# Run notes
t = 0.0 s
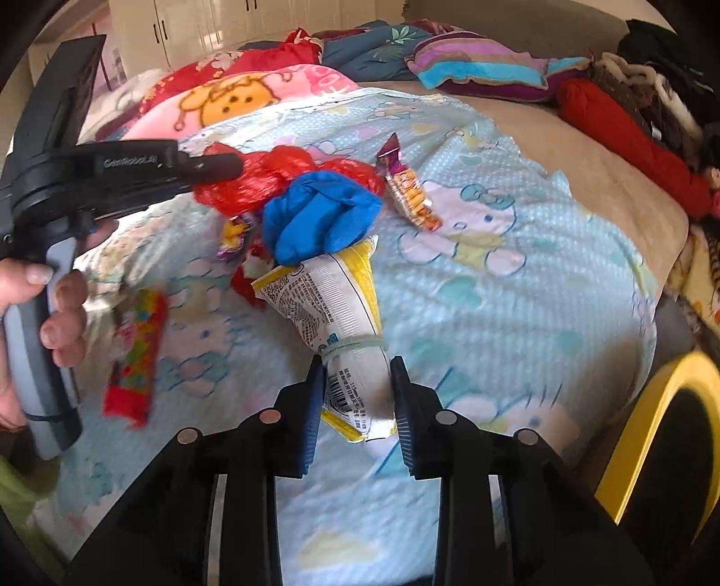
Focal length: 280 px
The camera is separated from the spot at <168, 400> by 129 millimeters.
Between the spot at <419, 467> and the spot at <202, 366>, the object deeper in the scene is the spot at <202, 366>.
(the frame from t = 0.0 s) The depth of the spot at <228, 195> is 158 millimeters.
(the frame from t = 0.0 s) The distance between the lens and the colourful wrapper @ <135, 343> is 128 millimeters.
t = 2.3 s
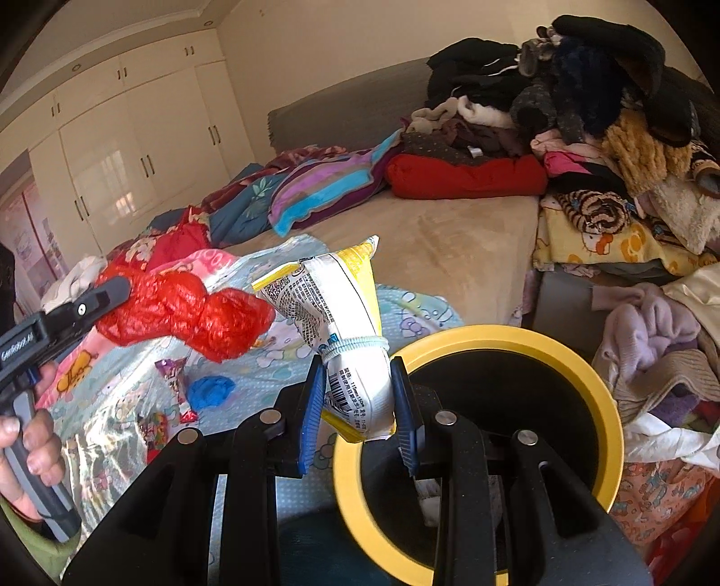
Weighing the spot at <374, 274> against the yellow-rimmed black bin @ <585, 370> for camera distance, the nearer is the yellow-rimmed black bin @ <585, 370>.
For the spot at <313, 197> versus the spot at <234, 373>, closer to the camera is the spot at <234, 373>.
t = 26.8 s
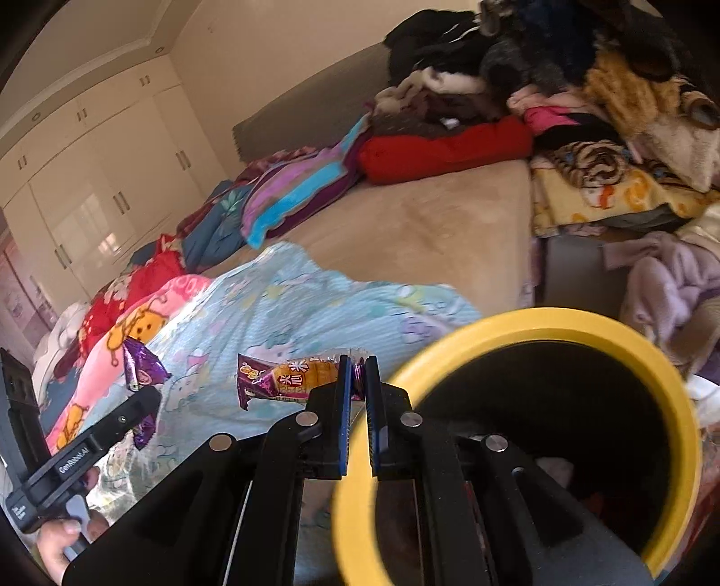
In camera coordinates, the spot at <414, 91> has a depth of 674 millimeters.
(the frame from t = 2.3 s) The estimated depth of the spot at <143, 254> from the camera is 772 millimeters.
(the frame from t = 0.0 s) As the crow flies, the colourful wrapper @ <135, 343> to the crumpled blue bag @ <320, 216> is 137 millimeters.
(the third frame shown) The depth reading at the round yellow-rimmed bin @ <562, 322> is 183 millimeters.
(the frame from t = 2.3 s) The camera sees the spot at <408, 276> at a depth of 480 millimeters.
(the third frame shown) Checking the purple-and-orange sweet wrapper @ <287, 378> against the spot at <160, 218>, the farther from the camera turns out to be the spot at <160, 218>.
